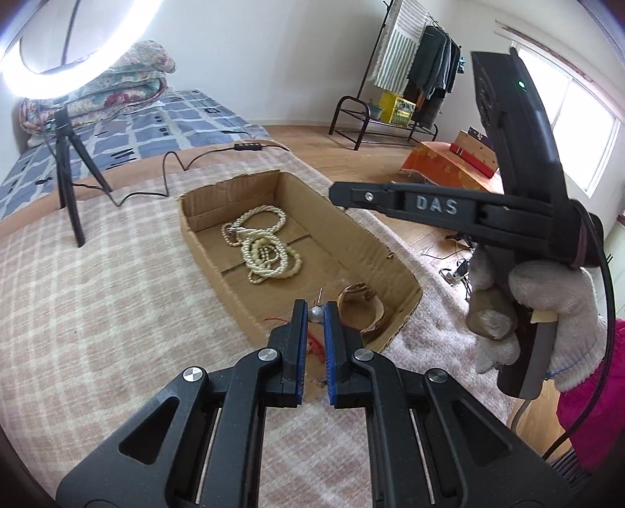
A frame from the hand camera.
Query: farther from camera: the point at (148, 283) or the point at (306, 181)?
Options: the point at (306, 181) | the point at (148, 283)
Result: the point at (306, 181)
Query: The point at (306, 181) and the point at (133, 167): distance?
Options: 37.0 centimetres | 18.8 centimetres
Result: 37.0 centimetres
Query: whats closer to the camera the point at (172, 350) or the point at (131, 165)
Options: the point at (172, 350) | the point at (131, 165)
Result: the point at (172, 350)
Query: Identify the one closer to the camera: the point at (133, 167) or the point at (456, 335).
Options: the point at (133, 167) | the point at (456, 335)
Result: the point at (456, 335)
